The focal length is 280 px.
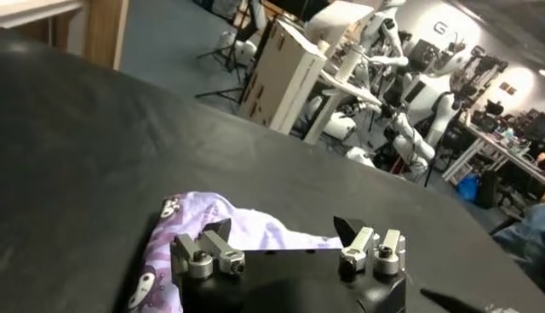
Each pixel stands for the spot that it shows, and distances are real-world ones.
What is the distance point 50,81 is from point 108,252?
1.013ft

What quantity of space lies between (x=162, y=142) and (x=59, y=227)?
187mm

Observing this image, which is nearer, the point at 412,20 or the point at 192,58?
the point at 192,58

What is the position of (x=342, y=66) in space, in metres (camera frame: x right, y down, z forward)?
(0.343, -0.446, 1.376)

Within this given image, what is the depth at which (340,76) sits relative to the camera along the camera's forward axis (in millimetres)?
1399

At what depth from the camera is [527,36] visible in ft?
17.65

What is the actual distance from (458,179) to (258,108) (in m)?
3.19

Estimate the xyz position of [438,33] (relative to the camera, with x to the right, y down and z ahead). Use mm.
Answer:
(3896, -2904, 6508)

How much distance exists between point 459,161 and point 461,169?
16.5cm

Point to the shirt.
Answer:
(200,223)

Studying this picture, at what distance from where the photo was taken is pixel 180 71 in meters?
2.68

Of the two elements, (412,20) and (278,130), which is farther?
(412,20)

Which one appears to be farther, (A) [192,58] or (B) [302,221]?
(A) [192,58]

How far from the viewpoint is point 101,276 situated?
239mm

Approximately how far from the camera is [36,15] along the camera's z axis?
64.7 cm

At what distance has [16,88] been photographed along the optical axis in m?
0.37

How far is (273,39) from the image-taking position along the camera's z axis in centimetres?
166.8

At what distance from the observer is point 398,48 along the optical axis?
2568 mm
